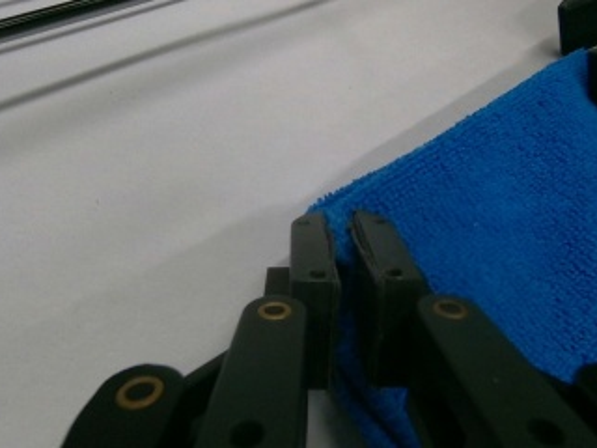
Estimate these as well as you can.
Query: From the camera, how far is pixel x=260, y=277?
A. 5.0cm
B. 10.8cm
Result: B
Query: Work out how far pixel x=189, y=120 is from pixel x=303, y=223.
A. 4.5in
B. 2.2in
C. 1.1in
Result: B
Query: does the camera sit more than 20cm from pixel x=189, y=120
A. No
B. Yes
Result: A
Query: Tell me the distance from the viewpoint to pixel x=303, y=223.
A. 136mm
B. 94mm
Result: B
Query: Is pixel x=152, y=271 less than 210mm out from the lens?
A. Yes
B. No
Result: A
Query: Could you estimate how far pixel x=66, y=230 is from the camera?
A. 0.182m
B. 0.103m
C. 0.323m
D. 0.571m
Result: B
